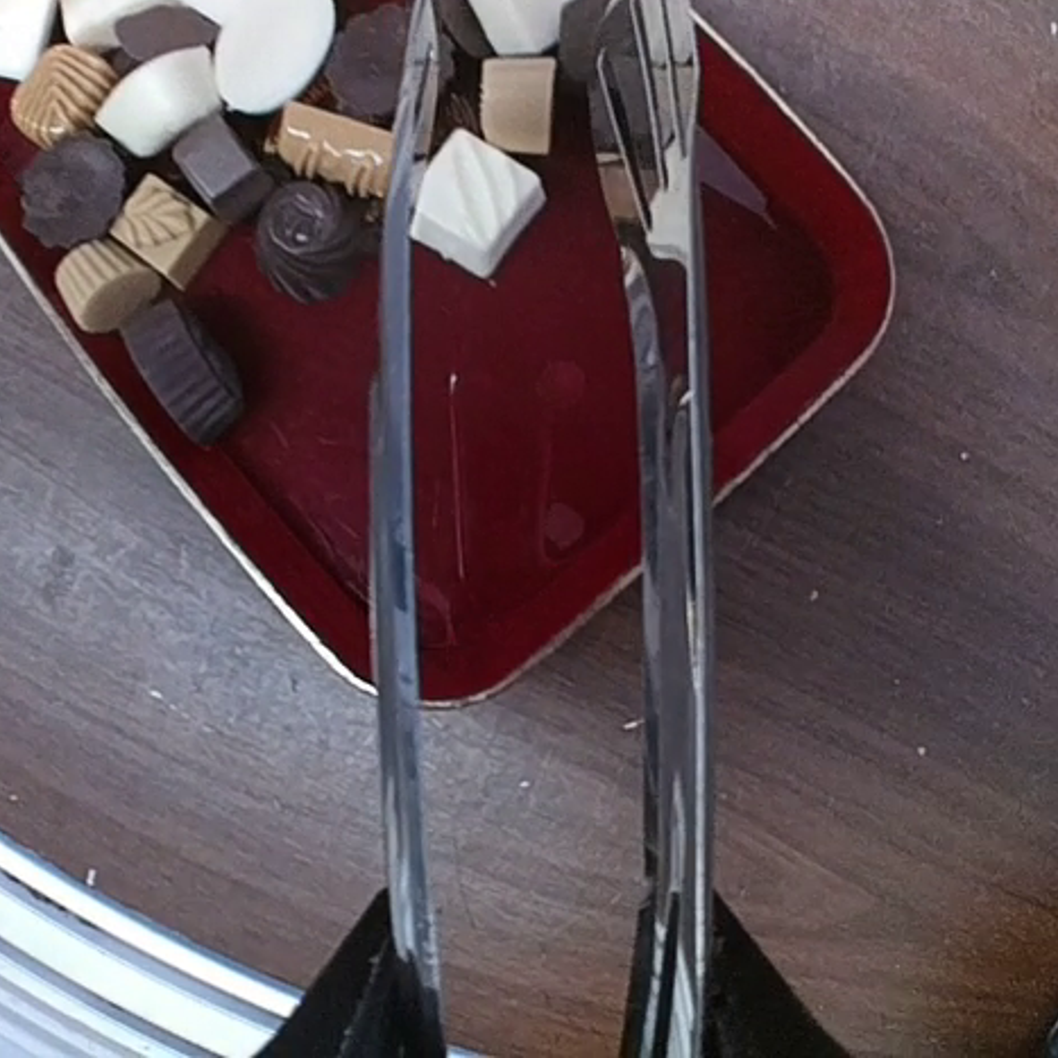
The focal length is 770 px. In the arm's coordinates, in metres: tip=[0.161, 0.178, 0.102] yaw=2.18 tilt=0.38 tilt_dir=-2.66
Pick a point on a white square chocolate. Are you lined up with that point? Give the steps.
White square chocolate: pixel (481, 198)
Where the gripper would land: (525, 710)
Error right in the image ≈ -0.009 m
Error up in the image ≈ 0.122 m
Image right, in the arm's axes = (cos(yaw), sin(yaw)) = (cos(2.18), sin(2.18)) = (-0.572, 0.820)
Image up, in the arm's axes = (-sin(yaw), cos(yaw)) = (-0.820, -0.572)
Move = error right × image right + error up × image up = -0.009 × (-0.572, 0.820) + 0.122 × (-0.820, -0.572) = (-0.095, -0.077) m
New position = tip + move = (0.161, 0.178) + (-0.095, -0.077) = (0.066, 0.101) m
Length of the move = √((-0.095)² + (-0.077)²) = 0.122 m
Lined up (within 0.02 m)? 0.122 ≥ 0.02, so no
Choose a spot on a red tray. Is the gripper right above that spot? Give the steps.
Red tray: pixel (526, 379)
Where the gripper would land: (525, 710)
Error right in the image ≈ 0.002 m
Error up in the image ≈ 0.083 m
Image right, in the arm's axes = (cos(yaw), sin(yaw)) = (cos(2.18), sin(2.18)) = (-0.572, 0.820)
Image up, in the arm's axes = (-sin(yaw), cos(yaw)) = (-0.820, -0.572)
Move = error right × image right + error up × image up = 0.002 × (-0.572, 0.820) + 0.083 × (-0.820, -0.572) = (-0.069, -0.046) m
New position = tip + move = (0.161, 0.178) + (-0.069, -0.046) = (0.092, 0.132) m
Length of the move = √((-0.069)² + (-0.046)²) = 0.083 m
Lined up (within 0.02 m)? 0.083 ≥ 0.02, so no
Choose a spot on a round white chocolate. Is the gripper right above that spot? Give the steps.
Round white chocolate: pixel (275, 44)
Where the gripper would land: (525, 710)
Error right in the image ≈ -0.060 m
Error up in the image ≈ 0.167 m
Image right, in the arm's axes = (cos(yaw), sin(yaw)) = (cos(2.18), sin(2.18)) = (-0.572, 0.820)
Image up, in the arm's axes = (-sin(yaw), cos(yaw)) = (-0.820, -0.572)
Move = error right × image right + error up × image up = -0.060 × (-0.572, 0.820) + 0.167 × (-0.820, -0.572) = (-0.103, -0.145) m
New position = tip + move = (0.161, 0.178) + (-0.103, -0.145) = (0.058, 0.033) m
Length of the move = √((-0.103)² + (-0.145)²) = 0.178 m
Lined up (within 0.02 m)? 0.178 ≥ 0.02, so no
